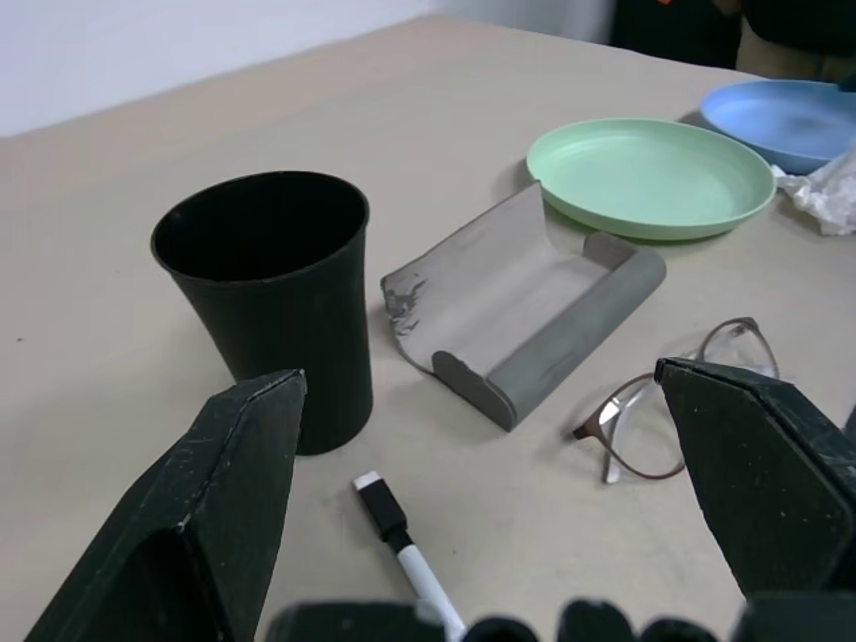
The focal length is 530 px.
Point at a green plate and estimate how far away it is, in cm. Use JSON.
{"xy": [631, 177], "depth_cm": 43.1}
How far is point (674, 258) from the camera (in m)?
0.358
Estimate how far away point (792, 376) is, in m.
0.279
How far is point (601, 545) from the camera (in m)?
0.218
